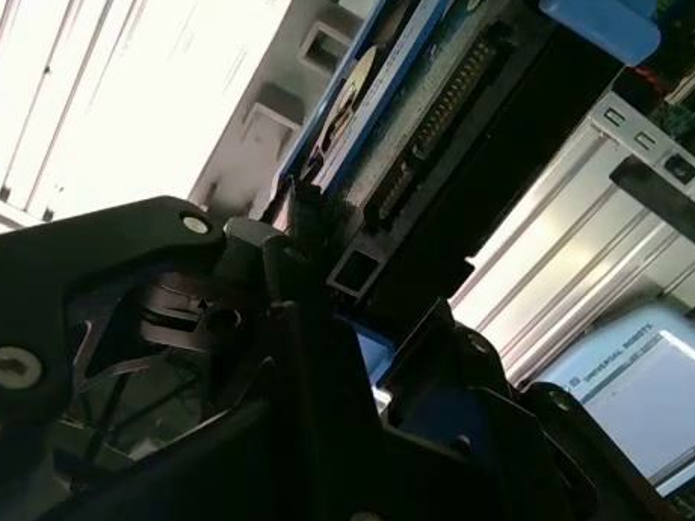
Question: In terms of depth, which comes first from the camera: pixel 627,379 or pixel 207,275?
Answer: pixel 207,275

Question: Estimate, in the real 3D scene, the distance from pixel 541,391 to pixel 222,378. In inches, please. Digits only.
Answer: 2.5

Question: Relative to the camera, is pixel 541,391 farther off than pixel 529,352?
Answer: Nope.

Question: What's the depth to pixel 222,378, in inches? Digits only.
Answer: 4.1

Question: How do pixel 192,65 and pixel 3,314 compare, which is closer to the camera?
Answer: pixel 3,314

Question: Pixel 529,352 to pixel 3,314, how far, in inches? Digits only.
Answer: 23.1

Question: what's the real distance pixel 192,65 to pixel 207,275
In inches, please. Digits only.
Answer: 15.6

